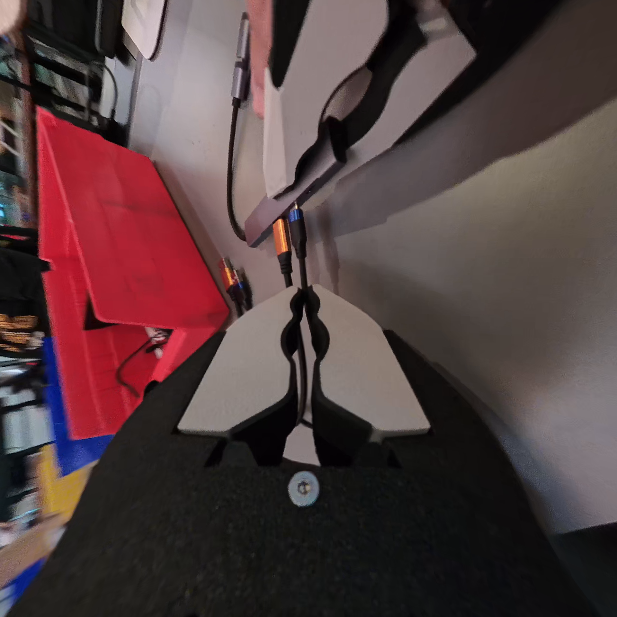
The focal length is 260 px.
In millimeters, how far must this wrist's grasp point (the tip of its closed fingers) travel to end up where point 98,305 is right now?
135

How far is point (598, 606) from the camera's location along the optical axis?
0.099 m

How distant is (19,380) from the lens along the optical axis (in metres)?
0.884

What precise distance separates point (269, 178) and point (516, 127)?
0.109 m

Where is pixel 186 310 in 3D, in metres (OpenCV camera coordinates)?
(-0.099, 0.002, 0.209)

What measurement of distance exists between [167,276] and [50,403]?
2.661 ft

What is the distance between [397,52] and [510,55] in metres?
0.050

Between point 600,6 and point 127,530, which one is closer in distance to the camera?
point 127,530

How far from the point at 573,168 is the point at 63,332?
0.478 metres

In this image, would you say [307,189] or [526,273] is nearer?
[526,273]

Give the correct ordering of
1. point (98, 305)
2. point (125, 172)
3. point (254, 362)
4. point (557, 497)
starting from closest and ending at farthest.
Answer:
point (254, 362) < point (557, 497) < point (98, 305) < point (125, 172)

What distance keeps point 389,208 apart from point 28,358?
4.179 ft

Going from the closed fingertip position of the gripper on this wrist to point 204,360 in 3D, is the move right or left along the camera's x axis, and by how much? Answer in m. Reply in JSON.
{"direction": "left", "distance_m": 0.032}

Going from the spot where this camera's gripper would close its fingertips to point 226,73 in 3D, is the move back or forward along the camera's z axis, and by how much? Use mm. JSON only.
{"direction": "forward", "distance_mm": 82}

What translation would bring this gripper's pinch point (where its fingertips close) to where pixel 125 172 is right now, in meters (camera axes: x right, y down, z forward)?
(-0.199, -0.139, 0.140)

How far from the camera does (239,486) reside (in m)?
0.049

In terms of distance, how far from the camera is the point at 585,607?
39 millimetres

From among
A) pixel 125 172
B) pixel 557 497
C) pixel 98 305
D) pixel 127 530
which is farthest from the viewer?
pixel 125 172

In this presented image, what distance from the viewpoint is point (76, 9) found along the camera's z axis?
1.084 metres

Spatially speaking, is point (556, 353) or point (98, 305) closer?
point (556, 353)

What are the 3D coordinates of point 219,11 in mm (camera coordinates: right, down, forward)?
(-77, -257, 224)

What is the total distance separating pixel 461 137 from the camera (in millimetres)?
116

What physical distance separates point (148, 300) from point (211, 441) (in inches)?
6.60

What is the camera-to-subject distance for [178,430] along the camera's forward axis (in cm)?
6.3

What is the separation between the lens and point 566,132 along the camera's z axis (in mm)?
94

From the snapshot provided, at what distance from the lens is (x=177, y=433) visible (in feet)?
0.205

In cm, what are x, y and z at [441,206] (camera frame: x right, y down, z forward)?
(6.3, -4.8, 12.3)
